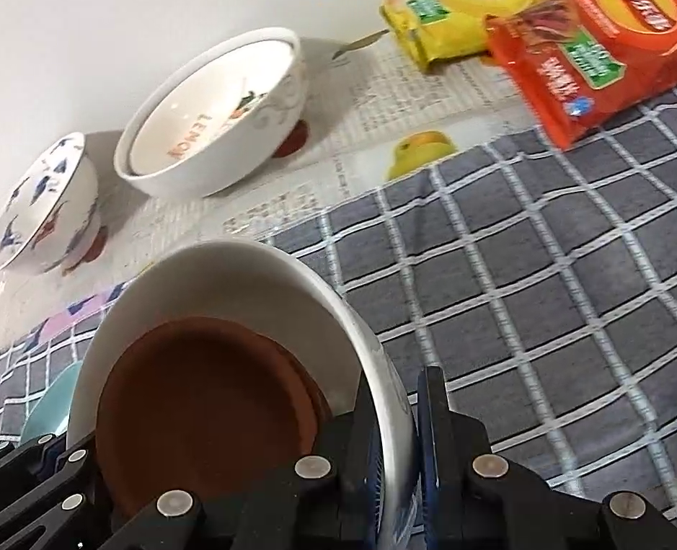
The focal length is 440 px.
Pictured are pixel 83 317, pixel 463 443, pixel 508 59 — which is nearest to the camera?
pixel 463 443

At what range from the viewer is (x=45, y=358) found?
35.1cm

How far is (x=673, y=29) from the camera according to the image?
207mm

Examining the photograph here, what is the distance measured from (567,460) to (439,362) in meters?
0.083

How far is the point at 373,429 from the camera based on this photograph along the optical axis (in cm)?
9.0

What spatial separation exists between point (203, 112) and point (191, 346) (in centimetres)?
37.2

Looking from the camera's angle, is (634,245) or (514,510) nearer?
(514,510)

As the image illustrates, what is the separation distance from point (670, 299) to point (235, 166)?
0.998ft

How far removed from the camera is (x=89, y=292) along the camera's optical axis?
0.389 metres

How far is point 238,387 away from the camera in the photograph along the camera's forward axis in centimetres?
12.1

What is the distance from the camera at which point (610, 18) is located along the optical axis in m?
0.225

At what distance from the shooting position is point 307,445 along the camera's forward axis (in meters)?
0.107

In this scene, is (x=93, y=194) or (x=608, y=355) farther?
(x=93, y=194)

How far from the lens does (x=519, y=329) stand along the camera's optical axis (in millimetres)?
212

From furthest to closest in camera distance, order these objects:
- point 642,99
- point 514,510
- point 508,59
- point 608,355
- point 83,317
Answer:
point 83,317
point 508,59
point 642,99
point 608,355
point 514,510

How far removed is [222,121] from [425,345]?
31.7cm

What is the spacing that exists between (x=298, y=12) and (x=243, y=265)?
0.385m

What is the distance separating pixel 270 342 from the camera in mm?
119

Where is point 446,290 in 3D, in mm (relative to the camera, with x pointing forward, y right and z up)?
(240, 59, -9)

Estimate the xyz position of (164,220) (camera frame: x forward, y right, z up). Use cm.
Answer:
(39.3, -16.5, 4.9)

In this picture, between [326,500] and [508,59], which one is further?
[508,59]

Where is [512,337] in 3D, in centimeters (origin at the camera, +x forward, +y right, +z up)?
(21.1, 8.8, -3.2)

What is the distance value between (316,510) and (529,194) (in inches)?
8.92
